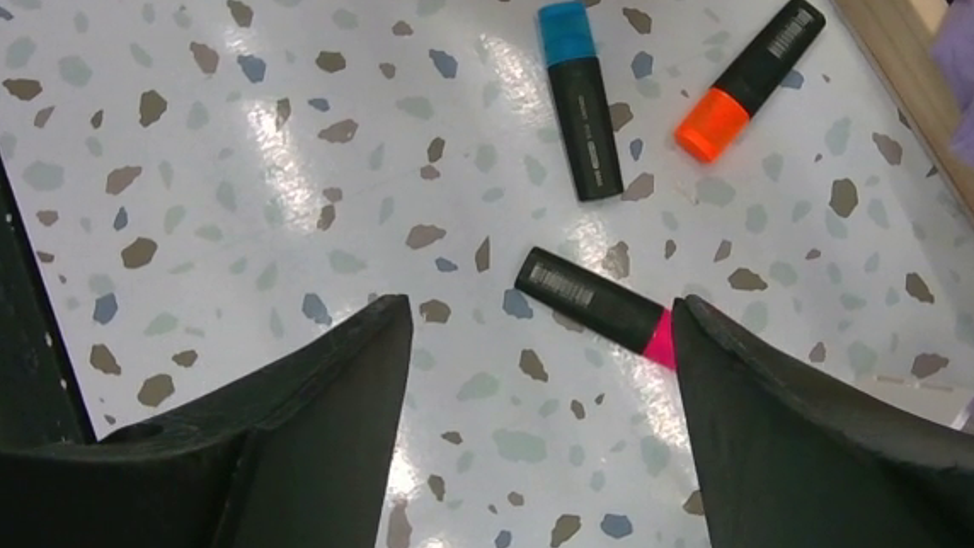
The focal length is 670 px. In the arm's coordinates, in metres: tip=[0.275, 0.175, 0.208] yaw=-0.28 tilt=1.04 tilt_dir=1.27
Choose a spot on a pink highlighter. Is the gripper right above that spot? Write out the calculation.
Pink highlighter: at (601, 305)
Going straight down, the gripper lands at: (529, 329)
Offset right in the image ~ 0.035 m
Offset up in the image ~ 0.011 m
Image right, in the arm's axes = (cos(yaw), sin(yaw)) = (cos(-0.28), sin(-0.28)) = (0.961, -0.276)
Image up, in the arm's axes = (-sin(yaw), cos(yaw)) = (0.276, 0.961)
Move = offset right * image right + offset up * image up = 0.035 * (0.961, -0.276) + 0.011 * (0.276, 0.961) = (0.037, 0.001) m
Target = tip + move = (0.275, 0.175) + (0.037, 0.001) = (0.312, 0.176) m
Distance to move = sqrt(0.037**2 + 0.001**2) = 0.037 m
Lined up (within 0.02 m)? 0.037 >= 0.02, so no
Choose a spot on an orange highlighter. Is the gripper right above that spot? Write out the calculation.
Orange highlighter: at (753, 77)
Going straight down, the gripper lands at: (529, 329)
Offset right in the image ~ 0.117 m
Offset up in the image ~ 0.130 m
Image right, in the arm's axes = (cos(yaw), sin(yaw)) = (cos(-0.28), sin(-0.28)) = (0.961, -0.276)
Image up, in the arm's axes = (-sin(yaw), cos(yaw)) = (0.276, 0.961)
Move = offset right * image right + offset up * image up = 0.117 * (0.961, -0.276) + 0.130 * (0.276, 0.961) = (0.148, 0.093) m
Target = tip + move = (0.275, 0.175) + (0.148, 0.093) = (0.423, 0.268) m
Distance to move = sqrt(0.148**2 + 0.093**2) = 0.175 m
Lined up (within 0.02 m)? 0.175 >= 0.02, so no
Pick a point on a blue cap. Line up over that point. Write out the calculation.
Blue cap: at (562, 21)
Going straight down, the gripper lands at: (529, 329)
Offset right in the image ~ 0.017 m
Offset up in the image ~ 0.159 m
Image right, in the arm's axes = (cos(yaw), sin(yaw)) = (cos(-0.28), sin(-0.28)) = (0.961, -0.276)
Image up, in the arm's axes = (-sin(yaw), cos(yaw)) = (0.276, 0.961)
Move = offset right * image right + offset up * image up = 0.017 * (0.961, -0.276) + 0.159 * (0.276, 0.961) = (0.060, 0.148) m
Target = tip + move = (0.275, 0.175) + (0.060, 0.148) = (0.335, 0.323) m
Distance to move = sqrt(0.060**2 + 0.148**2) = 0.160 m
Already lined up (within 0.02 m)? 0.160 >= 0.02, so no
